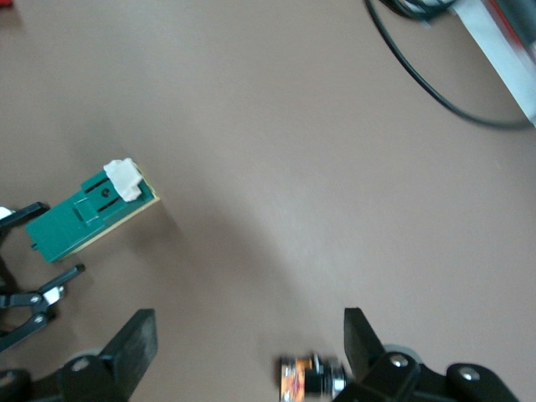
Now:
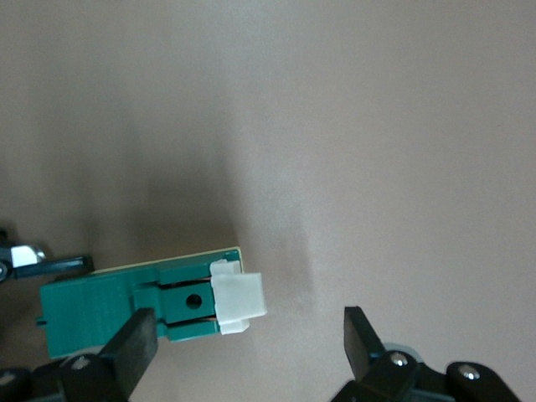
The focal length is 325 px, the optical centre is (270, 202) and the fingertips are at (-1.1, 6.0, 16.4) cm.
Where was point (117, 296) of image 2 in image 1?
[68, 213]
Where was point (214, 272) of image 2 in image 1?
[107, 169]
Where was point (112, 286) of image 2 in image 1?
[63, 209]
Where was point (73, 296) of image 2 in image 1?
[44, 224]
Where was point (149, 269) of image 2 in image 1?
[80, 191]
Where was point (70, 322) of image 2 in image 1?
[49, 237]
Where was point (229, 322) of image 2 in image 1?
[124, 191]
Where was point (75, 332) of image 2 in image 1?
[54, 242]
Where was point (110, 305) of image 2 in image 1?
[66, 219]
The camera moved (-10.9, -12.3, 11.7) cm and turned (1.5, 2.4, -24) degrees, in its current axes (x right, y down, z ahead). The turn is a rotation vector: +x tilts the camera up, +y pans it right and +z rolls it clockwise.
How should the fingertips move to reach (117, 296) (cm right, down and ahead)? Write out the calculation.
Same point in image 1: (68, 213)
Lens distortion: small
Without the rotation = (68, 213) rotated by (-1.5, -2.4, 24) degrees = (61, 134)
Parallax in y = 134 - 296 = -162 px
Pixels from centre = 134 - 202 = -68 px
Depth = (focal length · move down - pixels from centre · move ahead) / parallax = (325 · (-12.3) - (-68) · 11.7) / (-162) = (-3997.5 - (-795.6)) / (-162) = -3201.9 / (-162) = 19.8 cm
Right of the camera = (x - centre x) · depth / focal length = (117 - 270) · 19.8 / 325 = -9.3 cm
Down from the camera = (y - centre y) · depth / focal length = (296 - 202) · 19.8 / 325 = 5.7 cm
Offset = (right, down, depth) - fingertips = (-9.3, 5.7, 19.8) - (-1.1, 6.0, 16.4) = (-8.2, -0.3, 3.4) cm
Is that point where the fingertips would close? no
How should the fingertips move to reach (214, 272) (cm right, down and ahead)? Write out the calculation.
Same point in image 1: (107, 169)
Lens distortion: small
Without the rotation = (107, 169) rotated by (-1.5, -2.4, 24) degrees = (117, 110)
Parallax in y = 110 - 272 = -162 px
Pixels from centre = 110 - 202 = -92 px
Depth = (focal length · move down - pixels from centre · move ahead) / parallax = (325 · (-12.3) - (-92) · 11.7) / (-162) = (-3997.5 - (-1076.4)) / (-162) = -2921.1 / (-162) = 18.0 cm
Right of the camera = (x - centre x) · depth / focal length = (214 - 270) · 18.0 / 325 = -3.1 cm
Down from the camera = (y - centre y) · depth / focal length = (272 - 202) · 18.0 / 325 = 3.9 cm
Offset = (right, down, depth) - fingertips = (-3.1, 3.9, 18.0) - (-1.1, 6.0, 16.4) = (-2.0, -2.1, 1.6) cm
Is that point where the fingertips would close? no
